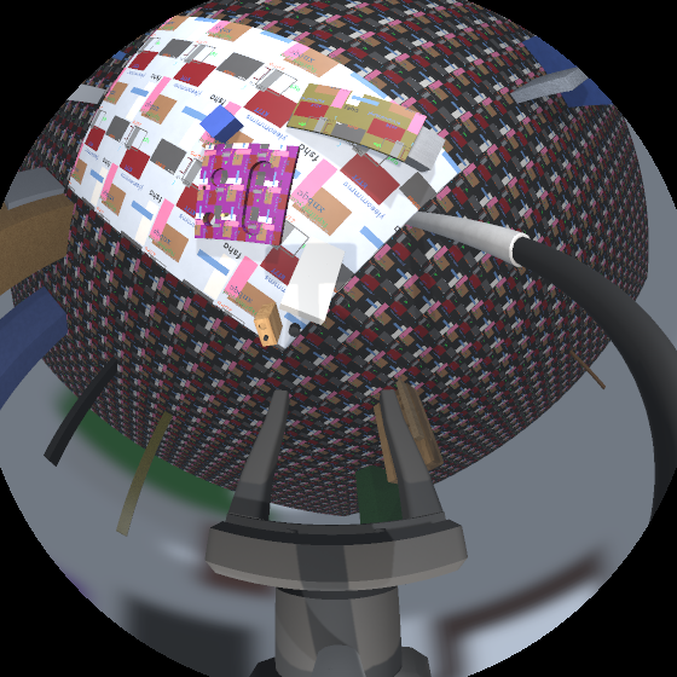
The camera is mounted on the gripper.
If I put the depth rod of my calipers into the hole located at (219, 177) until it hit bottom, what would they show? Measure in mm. 11
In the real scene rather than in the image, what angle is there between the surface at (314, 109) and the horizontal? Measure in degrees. 13
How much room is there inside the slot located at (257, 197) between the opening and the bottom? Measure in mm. 18
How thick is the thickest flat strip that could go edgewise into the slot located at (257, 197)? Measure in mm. 48
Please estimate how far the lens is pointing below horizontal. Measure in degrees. 57
